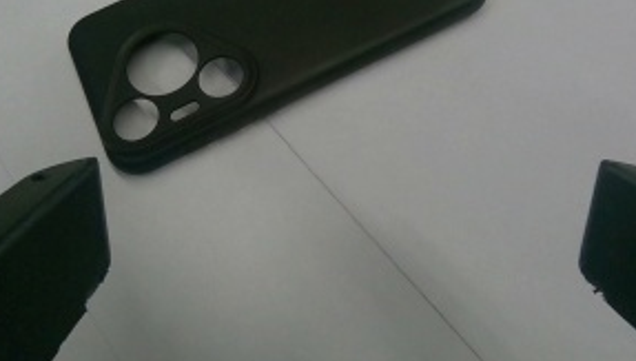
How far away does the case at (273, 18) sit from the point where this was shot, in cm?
19.0 cm
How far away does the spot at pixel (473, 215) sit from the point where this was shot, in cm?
17.1 cm
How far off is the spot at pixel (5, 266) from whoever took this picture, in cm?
6.2 cm
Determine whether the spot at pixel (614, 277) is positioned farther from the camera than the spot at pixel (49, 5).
no
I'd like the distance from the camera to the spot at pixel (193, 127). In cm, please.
17.5 cm
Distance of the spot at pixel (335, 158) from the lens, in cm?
18.1 cm
